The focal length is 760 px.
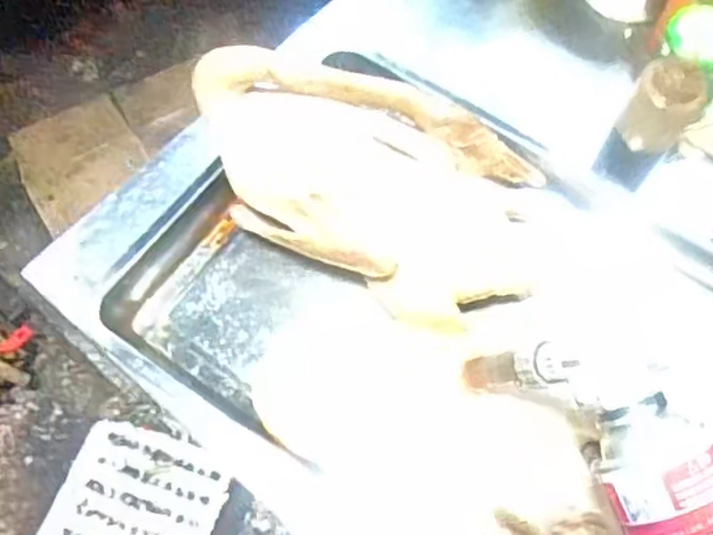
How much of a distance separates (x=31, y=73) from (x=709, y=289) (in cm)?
167.5

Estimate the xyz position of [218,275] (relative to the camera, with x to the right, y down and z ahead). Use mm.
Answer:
(-130, 8, 723)

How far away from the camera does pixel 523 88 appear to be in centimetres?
84.5

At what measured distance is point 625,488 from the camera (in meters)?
0.395

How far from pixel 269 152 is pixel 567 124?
34.2 centimetres

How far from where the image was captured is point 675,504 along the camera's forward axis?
37.9cm

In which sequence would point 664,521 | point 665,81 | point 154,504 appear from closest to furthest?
1. point 664,521
2. point 665,81
3. point 154,504

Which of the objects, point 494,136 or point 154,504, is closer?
point 494,136

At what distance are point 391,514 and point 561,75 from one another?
850mm

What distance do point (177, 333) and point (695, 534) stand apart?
0.472 meters

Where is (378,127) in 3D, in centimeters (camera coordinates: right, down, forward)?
(2.0, -12.7, 68.3)

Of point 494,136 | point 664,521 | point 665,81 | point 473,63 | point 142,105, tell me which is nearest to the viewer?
point 664,521

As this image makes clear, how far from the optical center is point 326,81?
678mm

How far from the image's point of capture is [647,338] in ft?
2.283

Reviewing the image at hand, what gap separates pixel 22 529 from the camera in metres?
1.397

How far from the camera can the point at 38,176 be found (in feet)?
5.623

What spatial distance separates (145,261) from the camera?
2.334 ft

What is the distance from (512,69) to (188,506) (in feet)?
3.265

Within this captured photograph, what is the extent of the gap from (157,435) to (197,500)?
14.9 cm

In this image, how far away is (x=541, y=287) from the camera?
2.351 ft

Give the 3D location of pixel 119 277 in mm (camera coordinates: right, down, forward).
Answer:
(-216, 9, 703)

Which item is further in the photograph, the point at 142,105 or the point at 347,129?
the point at 142,105

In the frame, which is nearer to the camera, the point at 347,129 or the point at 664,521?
the point at 664,521
